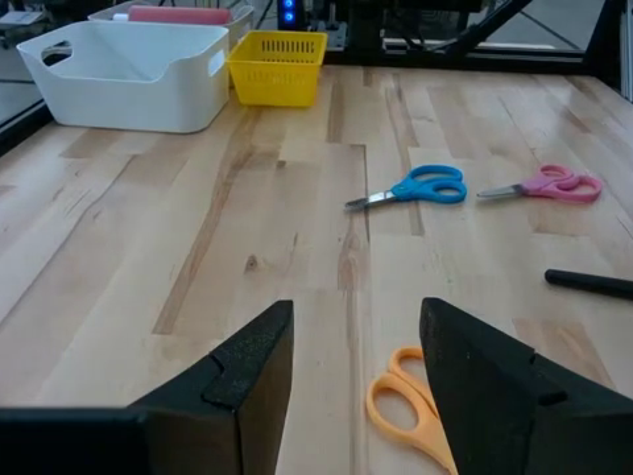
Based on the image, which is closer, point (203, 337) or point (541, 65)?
point (203, 337)

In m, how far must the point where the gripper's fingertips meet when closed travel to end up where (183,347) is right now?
0.172

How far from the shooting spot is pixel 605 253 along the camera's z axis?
322 mm

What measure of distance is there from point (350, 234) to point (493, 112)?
1.054 feet

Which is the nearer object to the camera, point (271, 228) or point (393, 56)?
point (271, 228)

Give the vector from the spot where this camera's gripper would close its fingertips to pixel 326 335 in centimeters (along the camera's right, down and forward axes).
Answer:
(-0.5, 3.9, 14.8)

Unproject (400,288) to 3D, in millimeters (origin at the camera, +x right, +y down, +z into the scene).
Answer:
(57, 35, 290)

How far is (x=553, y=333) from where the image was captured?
0.855 feet

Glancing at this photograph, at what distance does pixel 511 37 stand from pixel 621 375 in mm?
669

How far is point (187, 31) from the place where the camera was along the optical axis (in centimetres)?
52.8

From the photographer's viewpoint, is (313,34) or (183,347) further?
(313,34)

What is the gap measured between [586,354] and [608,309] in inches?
1.90

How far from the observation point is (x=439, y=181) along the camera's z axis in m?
0.388

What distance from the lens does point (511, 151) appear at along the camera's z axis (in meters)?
0.455

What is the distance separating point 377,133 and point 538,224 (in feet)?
0.670

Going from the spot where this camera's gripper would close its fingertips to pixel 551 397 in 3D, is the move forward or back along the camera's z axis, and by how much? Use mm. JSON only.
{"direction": "back", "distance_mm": 50}

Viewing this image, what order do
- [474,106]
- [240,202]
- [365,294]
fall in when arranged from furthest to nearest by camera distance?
[474,106] > [240,202] > [365,294]

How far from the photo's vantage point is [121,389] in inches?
8.93

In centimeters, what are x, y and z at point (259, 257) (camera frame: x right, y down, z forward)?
(-4.2, 1.5, 31.3)

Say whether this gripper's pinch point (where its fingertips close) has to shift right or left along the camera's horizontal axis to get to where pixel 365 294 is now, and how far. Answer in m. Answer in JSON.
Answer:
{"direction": "right", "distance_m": 0.022}

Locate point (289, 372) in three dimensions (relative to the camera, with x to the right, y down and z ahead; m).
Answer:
(-0.006, 0.030, 0.095)

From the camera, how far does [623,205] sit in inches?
14.81

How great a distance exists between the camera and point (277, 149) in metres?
0.449

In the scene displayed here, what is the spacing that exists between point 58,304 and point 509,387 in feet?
0.944

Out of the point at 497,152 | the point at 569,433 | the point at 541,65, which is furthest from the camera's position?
the point at 541,65

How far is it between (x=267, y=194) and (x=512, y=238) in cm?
20.7

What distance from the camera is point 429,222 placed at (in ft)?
1.148
